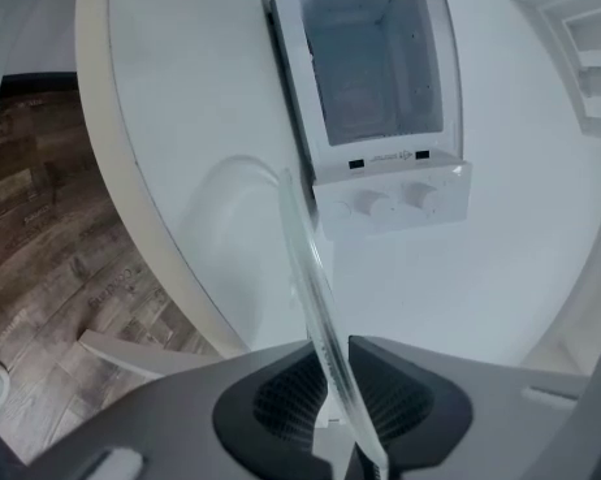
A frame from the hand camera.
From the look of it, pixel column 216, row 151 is 0.134 m from the camera.
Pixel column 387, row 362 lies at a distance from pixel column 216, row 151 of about 0.165 m.
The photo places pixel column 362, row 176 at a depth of 0.256 m.
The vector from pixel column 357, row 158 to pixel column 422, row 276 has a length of 0.720 m.
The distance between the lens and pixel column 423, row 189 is 0.237 m.
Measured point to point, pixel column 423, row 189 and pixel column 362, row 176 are 0.090 m apart.
